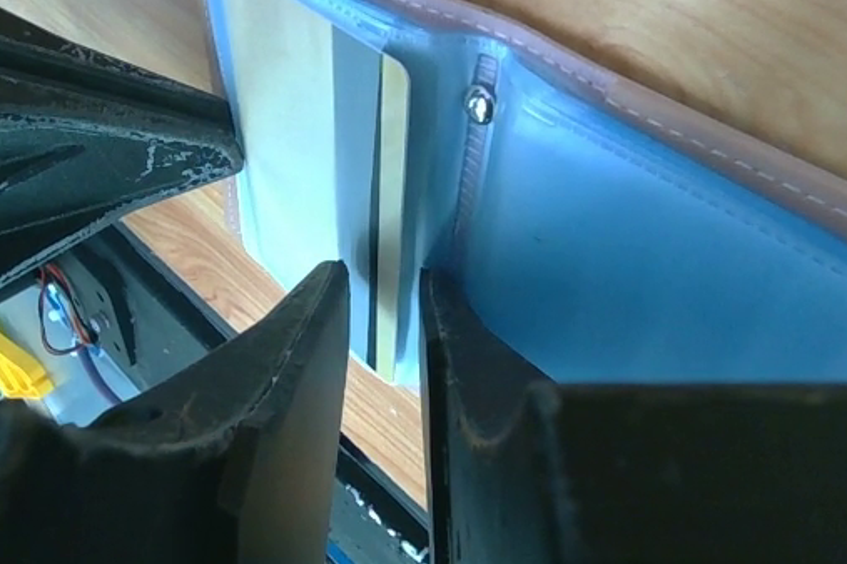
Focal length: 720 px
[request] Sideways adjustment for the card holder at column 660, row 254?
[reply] Right: 4.2cm.
